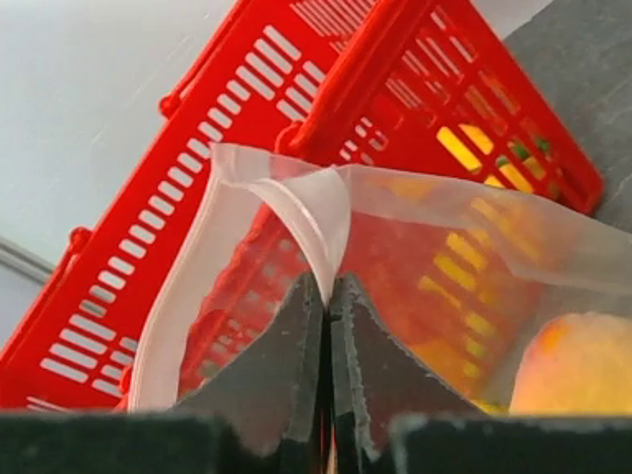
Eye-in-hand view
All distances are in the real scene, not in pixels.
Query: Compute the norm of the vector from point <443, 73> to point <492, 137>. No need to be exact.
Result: Around 6 centimeters.
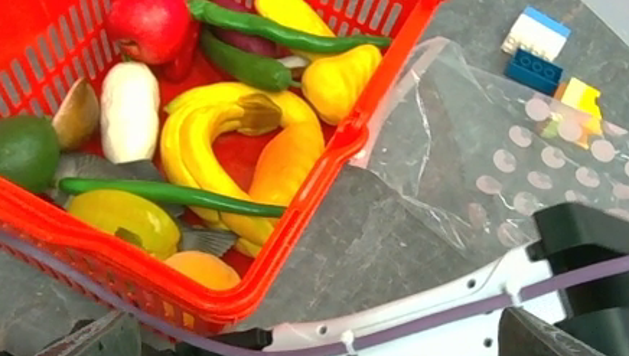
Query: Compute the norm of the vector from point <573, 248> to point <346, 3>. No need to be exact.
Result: Around 43 centimeters.
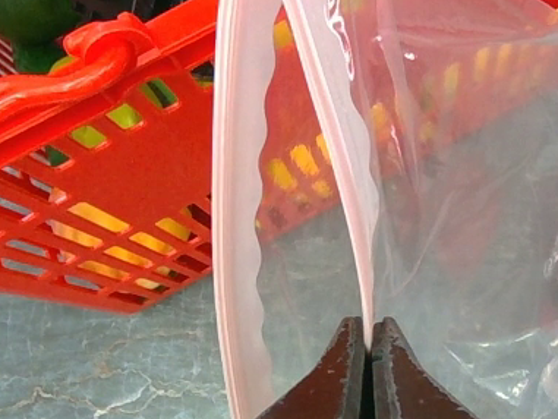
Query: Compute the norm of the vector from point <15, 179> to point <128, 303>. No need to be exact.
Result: Around 16 centimeters.
